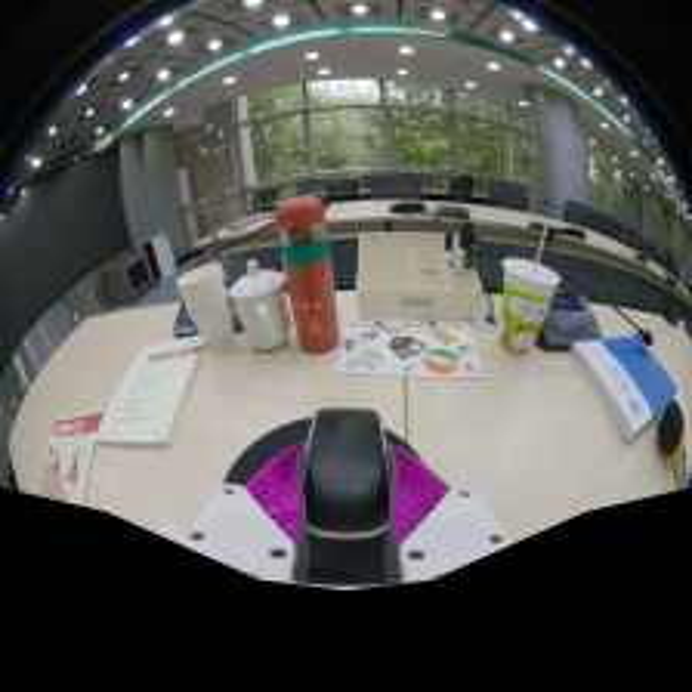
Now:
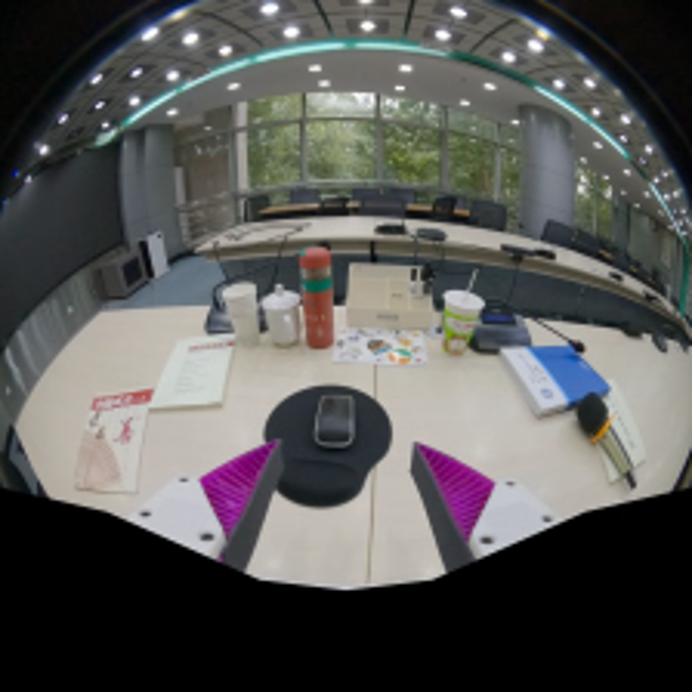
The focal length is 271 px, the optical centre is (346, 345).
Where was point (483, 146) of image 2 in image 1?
[492, 131]
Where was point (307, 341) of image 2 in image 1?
[299, 342]
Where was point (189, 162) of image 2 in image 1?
[194, 162]
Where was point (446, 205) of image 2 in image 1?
[463, 187]
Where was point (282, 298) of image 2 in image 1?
[256, 279]
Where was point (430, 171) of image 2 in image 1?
[442, 159]
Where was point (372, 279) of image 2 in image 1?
[391, 251]
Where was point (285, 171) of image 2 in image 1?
[295, 166]
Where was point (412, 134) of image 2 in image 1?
[420, 122]
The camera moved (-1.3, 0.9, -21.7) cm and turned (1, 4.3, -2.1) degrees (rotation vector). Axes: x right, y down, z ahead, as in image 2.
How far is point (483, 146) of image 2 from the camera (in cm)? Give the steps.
Match in image 1: (492, 131)
Lens distortion: too large to triangulate
Depth by eye: about 361.4 cm
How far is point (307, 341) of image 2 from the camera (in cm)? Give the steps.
Match in image 1: (299, 342)
Lens distortion: small
Without the rotation = (299, 342) rotated by (-1, -4.3, 2.1) degrees = (278, 345)
Disparity in x = 278 - 307 = -29 px
Pixels from centre = 278 - 346 = -68 px
Depth = (focal length * move right - pixels from centre * move ahead) / disparity = (271 * (-1.3) - (-68) * (-21.7)) / (-29) = (-352.3 - 1475.6) / (-29) = -1827.9 / (-29) = 63.0 cm
